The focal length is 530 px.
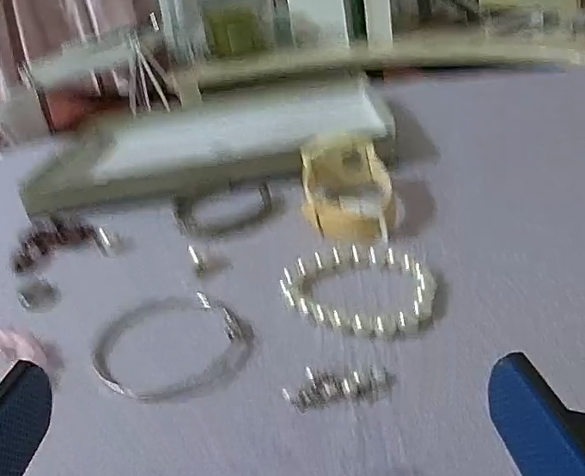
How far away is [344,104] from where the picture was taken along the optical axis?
52.6 centimetres

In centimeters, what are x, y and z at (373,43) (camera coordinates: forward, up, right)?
(93.1, 35.9, 15.2)

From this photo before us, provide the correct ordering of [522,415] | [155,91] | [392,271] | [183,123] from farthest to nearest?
1. [155,91]
2. [183,123]
3. [392,271]
4. [522,415]

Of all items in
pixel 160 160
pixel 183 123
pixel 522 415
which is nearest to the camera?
pixel 522 415

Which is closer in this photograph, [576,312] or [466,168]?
[576,312]

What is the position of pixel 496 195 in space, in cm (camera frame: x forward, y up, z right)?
(31.4, 2.6, 12.7)

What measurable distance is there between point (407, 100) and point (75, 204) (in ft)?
1.110

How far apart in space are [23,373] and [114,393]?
0.122 m

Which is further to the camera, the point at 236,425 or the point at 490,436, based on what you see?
the point at 236,425

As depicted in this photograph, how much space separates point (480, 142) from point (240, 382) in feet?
0.927

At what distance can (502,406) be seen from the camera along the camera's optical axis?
103mm

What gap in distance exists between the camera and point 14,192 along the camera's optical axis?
470mm

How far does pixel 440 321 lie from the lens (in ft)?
0.729

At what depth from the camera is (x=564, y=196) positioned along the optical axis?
0.299 meters

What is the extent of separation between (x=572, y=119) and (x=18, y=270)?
45.6cm

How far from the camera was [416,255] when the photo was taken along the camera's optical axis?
27.2 cm

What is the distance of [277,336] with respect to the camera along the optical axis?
23.1 centimetres

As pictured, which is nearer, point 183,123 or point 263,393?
point 263,393

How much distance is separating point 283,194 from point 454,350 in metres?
0.187

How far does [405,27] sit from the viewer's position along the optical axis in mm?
1024

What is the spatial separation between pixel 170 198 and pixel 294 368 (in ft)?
0.687

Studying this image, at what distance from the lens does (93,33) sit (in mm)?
1156

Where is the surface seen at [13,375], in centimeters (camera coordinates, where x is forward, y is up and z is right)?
(9.5, -2.9, -5.7)
